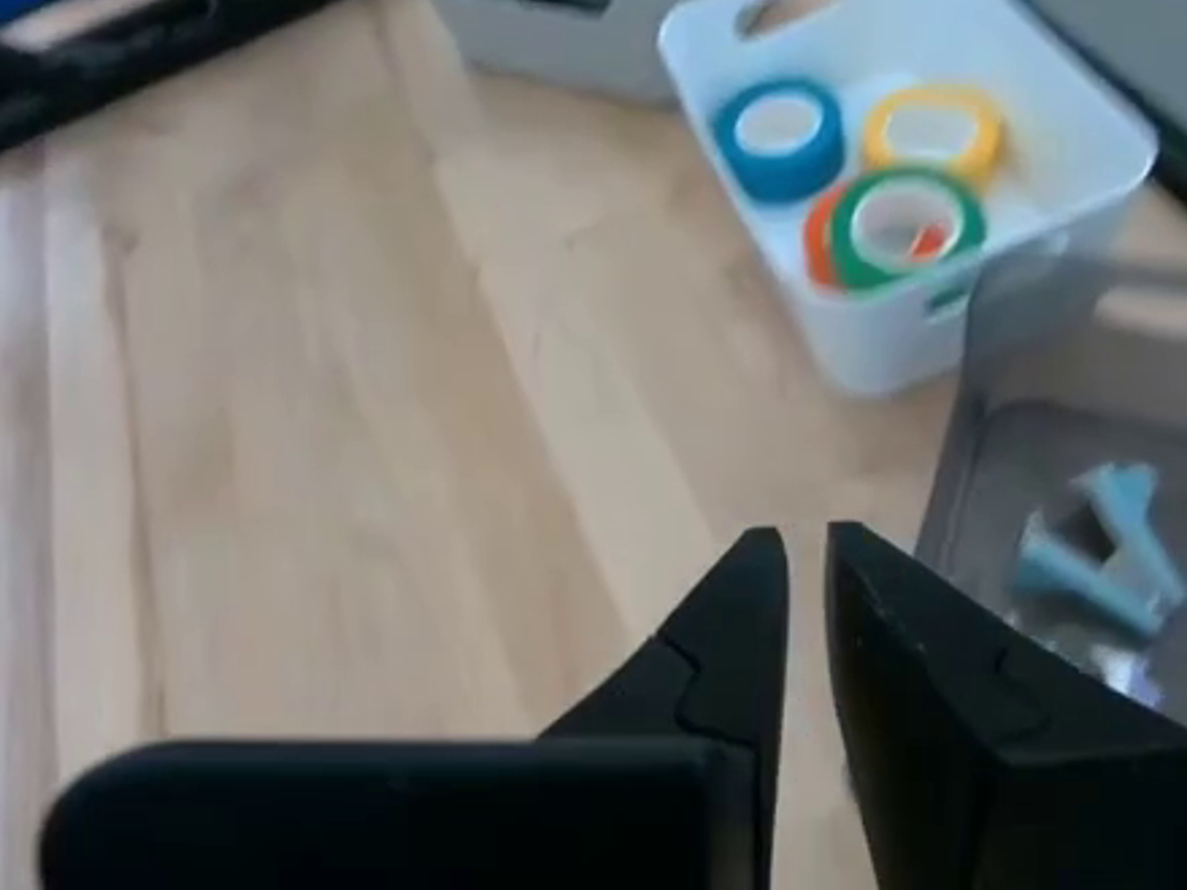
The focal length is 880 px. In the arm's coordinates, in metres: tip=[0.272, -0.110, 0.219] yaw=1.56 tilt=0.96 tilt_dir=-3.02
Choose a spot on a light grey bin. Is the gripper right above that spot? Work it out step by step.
Light grey bin: at (582, 50)
Spot straight below the gripper: (876, 826)
Error right in the picture ≈ -0.115 m
Error up in the picture ≈ 0.379 m
Picture right, in the arm's axes = (cos(yaw), sin(yaw)) = (cos(1.56), sin(1.56)) = (0.011, 1.000)
Picture up, in the arm's axes = (-sin(yaw), cos(yaw)) = (-1.000, 0.011)
Move = error right * picture right + error up * picture up = -0.115 * (0.011, 1.000) + 0.379 * (-1.000, 0.011) = (-0.380, -0.111) m
Goal = tip + move = (0.272, -0.110) + (-0.380, -0.111) = (-0.108, -0.221) m
Distance to move = sqrt((-0.380)^2 + (-0.111)^2) = 0.396 m
Lined up (within 0.02 m)? 0.396 >= 0.02, so no
